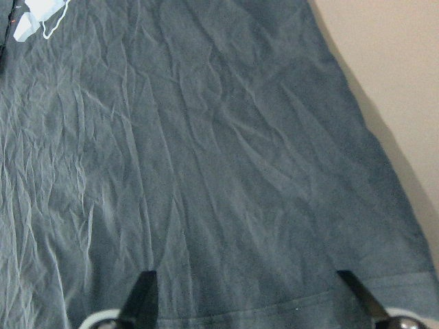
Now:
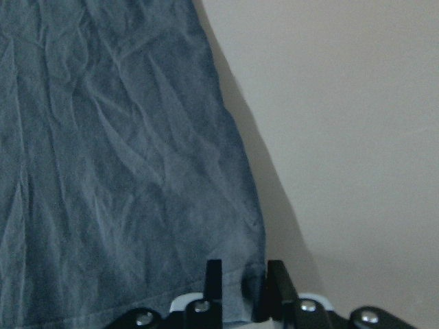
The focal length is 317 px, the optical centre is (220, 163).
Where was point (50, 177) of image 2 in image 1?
[201, 195]
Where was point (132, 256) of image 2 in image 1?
[288, 261]
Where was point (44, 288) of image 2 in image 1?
[209, 287]
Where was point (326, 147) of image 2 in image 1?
out of view
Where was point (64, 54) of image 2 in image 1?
[199, 87]
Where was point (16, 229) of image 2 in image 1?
[176, 238]
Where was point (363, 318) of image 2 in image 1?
on the gripper
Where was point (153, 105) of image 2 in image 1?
[292, 129]
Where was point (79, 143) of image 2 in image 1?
[224, 165]
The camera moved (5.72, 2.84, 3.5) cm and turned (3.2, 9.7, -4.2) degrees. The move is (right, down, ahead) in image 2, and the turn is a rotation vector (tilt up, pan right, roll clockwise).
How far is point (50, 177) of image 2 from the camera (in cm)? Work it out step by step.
Match in image 1: (201, 195)
Lens distortion: small
With the camera's turn undone = (201, 195) rotated by (-3.2, -9.7, 4.2) degrees = (143, 211)
Disparity in x = 143 - 50 = 93 px
Pixels from centre = 143 - 220 = -77 px
Depth = (focal length × move right - pixels from centre × move ahead) / disparity = (317 × 5.72 - (-77) × 3.5) / 93 = (1813.24 - (-269.5)) / 93 = 2082.74 / 93 = 22.4 cm
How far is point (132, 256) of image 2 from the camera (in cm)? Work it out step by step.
Match in image 1: (288, 261)
Lens distortion: small
With the camera's turn undone = (288, 261) rotated by (-3.2, -9.7, 4.2) degrees = (226, 281)
Disparity in x = 226 - 132 = 94 px
Pixels from centre = 226 - 220 = 6 px
Depth = (focal length × move right - pixels from centre × move ahead) / disparity = (317 × 5.72 - 6 × 3.5) / 94 = (1813.24 - 21) / 94 = 1792.24 / 94 = 19.1 cm
